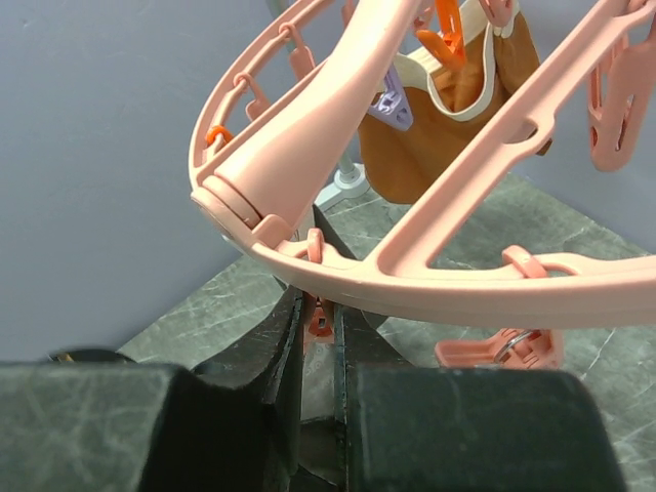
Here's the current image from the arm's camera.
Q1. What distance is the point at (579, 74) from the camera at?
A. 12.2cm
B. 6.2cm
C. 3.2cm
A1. A

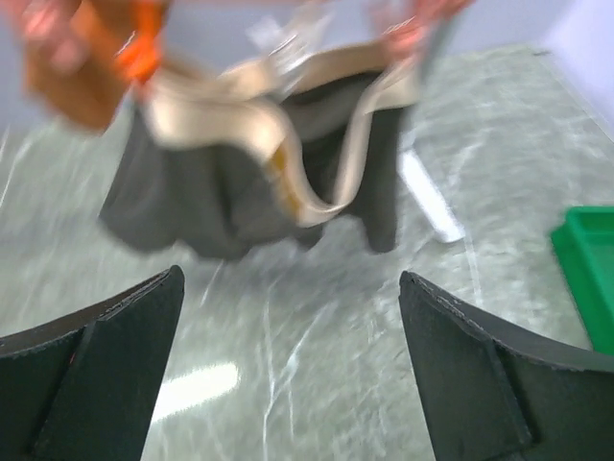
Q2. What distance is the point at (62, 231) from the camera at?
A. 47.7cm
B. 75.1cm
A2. A

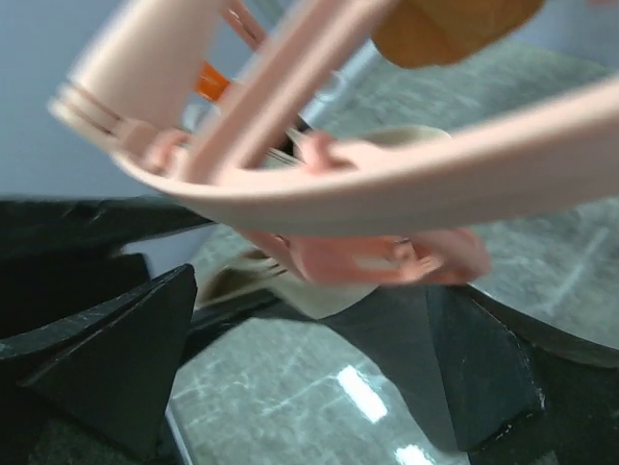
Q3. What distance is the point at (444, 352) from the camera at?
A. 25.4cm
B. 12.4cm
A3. B

